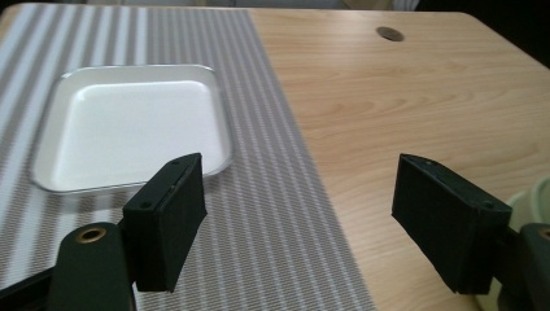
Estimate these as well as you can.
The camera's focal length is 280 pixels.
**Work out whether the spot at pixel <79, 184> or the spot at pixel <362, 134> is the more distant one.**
The spot at pixel <362, 134>

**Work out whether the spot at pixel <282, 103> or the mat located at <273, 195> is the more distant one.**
The spot at pixel <282, 103>

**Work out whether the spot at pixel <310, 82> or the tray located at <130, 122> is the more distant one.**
The spot at pixel <310, 82>

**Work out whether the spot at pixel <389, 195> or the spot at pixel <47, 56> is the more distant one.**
The spot at pixel <47, 56>

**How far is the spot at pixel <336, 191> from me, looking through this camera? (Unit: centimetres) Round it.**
25cm

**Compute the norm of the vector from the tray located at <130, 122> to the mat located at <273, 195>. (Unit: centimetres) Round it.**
15cm

